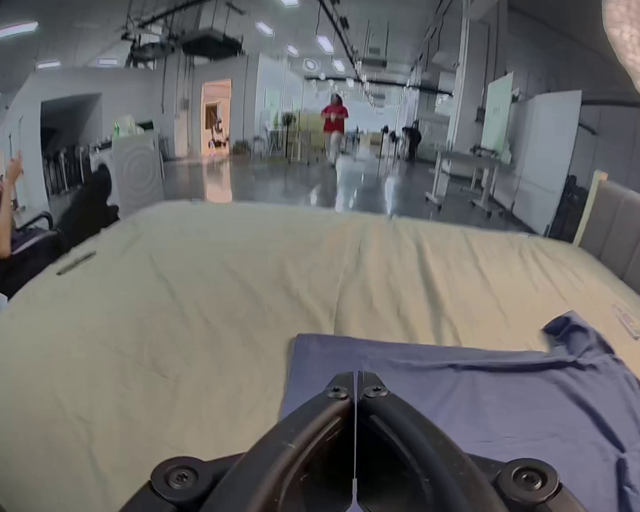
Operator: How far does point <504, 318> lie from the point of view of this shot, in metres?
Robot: 0.38 metres
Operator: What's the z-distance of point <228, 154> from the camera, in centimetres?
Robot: 638 centimetres
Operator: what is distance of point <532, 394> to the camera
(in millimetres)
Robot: 229 millimetres
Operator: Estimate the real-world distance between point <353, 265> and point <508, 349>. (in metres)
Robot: 0.35 metres
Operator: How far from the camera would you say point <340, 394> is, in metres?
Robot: 0.08 metres
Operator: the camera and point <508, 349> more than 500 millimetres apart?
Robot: no
